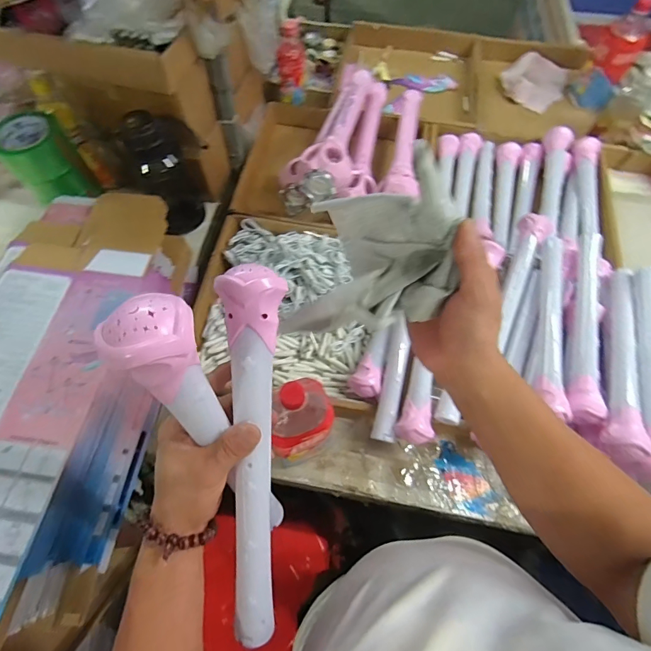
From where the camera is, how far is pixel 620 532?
0.931 feet

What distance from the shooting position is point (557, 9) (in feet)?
3.912

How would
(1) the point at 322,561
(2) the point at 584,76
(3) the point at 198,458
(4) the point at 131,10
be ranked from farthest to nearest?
(2) the point at 584,76
(1) the point at 322,561
(4) the point at 131,10
(3) the point at 198,458

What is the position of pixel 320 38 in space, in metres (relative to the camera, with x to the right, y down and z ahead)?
(-0.015, -0.789, 1.075)

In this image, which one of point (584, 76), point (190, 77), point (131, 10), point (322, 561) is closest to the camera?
point (131, 10)

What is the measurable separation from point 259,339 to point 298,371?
0.373 meters

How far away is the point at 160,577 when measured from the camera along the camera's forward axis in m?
0.288

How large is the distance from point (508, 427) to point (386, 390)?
0.985 ft

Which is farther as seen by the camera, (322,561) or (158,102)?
(322,561)

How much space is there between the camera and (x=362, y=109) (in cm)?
83.9

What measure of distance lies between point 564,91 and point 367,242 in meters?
1.047

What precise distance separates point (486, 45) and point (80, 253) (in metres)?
1.101

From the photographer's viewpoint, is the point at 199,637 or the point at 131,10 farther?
the point at 131,10

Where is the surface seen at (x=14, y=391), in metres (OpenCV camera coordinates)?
(-0.385, 0.082, 0.484)

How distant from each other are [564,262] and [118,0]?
745 mm

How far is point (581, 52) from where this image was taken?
1014 mm

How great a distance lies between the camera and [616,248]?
0.751 m

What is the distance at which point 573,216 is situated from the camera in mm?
804

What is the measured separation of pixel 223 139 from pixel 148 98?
0.145 meters

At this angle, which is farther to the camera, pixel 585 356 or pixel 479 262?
pixel 585 356

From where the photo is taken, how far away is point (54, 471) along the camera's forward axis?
17.37 inches

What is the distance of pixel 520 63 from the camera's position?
101.1 centimetres

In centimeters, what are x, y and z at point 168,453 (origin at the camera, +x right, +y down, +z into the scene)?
(-12.0, 9.8, 29.8)
